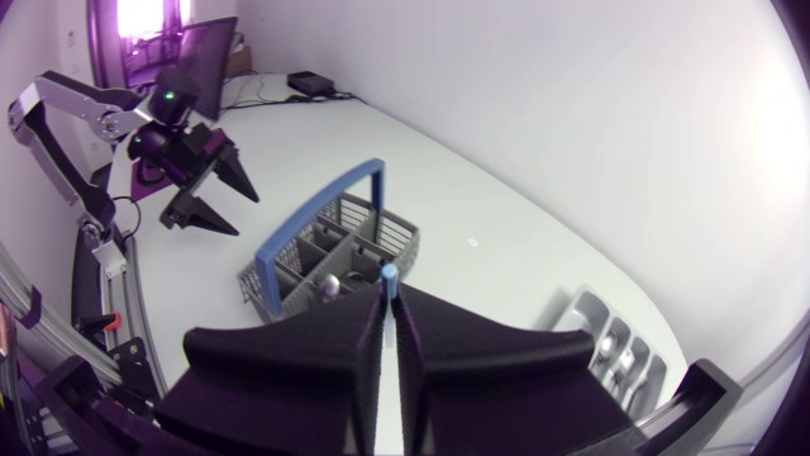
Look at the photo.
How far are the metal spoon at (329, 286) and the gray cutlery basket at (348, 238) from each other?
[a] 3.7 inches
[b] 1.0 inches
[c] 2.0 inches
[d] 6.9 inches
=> [a] 3.7 inches
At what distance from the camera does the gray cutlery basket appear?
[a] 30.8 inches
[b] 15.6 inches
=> [b] 15.6 inches
